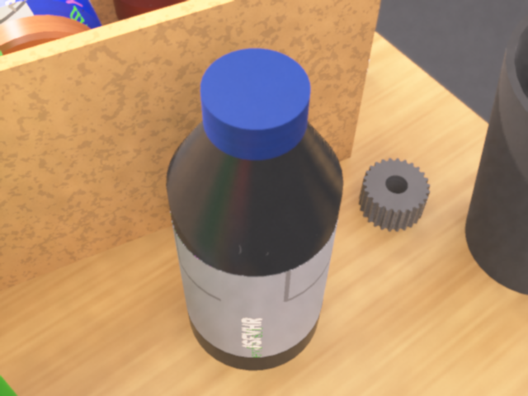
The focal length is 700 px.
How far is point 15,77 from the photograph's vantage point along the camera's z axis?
0.22m

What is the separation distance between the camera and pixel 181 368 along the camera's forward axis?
28.7 cm

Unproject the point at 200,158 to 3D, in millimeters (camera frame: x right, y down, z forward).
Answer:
(-19, -11, 204)

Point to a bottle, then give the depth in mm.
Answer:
[254, 211], 202 mm

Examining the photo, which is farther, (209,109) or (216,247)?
(216,247)

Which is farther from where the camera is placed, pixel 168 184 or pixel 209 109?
pixel 168 184

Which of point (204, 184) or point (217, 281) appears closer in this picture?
point (204, 184)

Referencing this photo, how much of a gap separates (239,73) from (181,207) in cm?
4.7

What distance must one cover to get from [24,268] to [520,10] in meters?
1.63

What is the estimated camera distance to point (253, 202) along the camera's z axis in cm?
20.0

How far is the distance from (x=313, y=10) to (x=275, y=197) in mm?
90

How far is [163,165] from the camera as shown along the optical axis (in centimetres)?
28.9

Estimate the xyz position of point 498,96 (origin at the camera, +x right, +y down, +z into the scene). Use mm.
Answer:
(84, -36, 251)

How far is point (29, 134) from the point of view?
242 mm

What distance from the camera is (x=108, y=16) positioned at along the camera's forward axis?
402 millimetres

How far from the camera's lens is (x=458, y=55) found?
5.234 feet

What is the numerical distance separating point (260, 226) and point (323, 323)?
0.358ft

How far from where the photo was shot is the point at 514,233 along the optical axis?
27.5 centimetres
